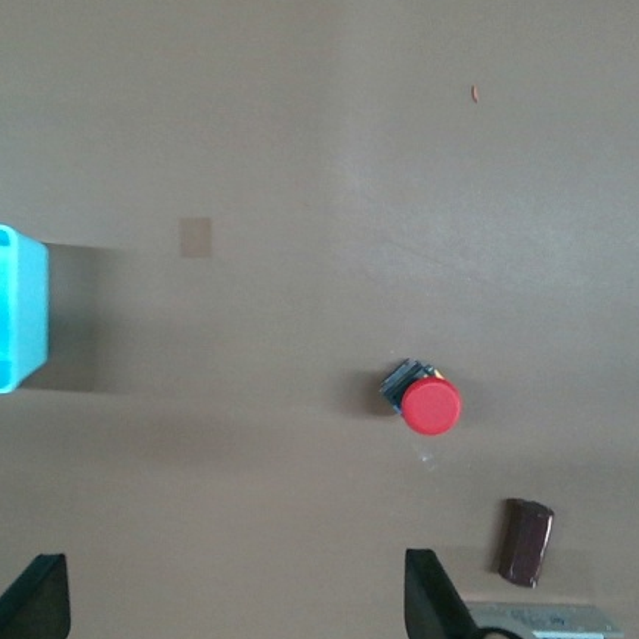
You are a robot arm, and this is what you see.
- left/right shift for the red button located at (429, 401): 11.2 centimeters to the right
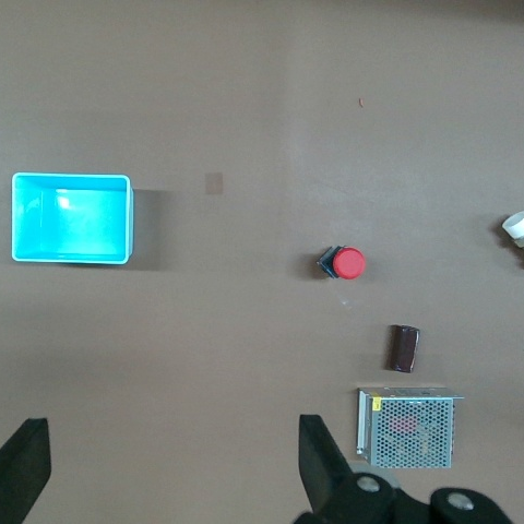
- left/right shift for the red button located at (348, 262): 19.0 centimeters to the right
